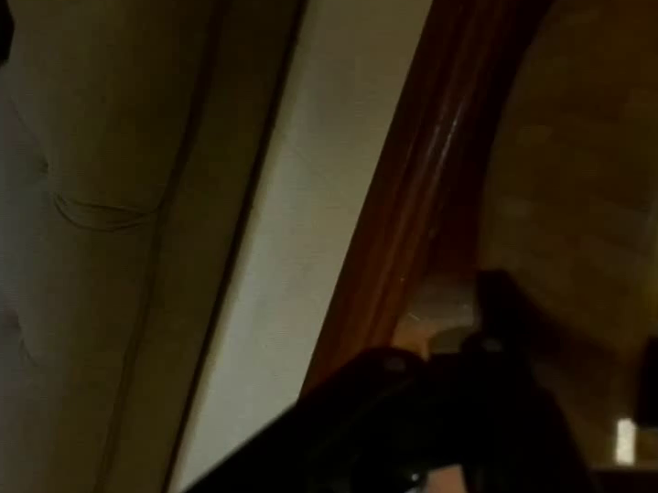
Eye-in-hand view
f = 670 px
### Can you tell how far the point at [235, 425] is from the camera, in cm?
approx. 65 cm

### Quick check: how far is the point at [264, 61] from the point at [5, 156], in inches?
approx. 10 in

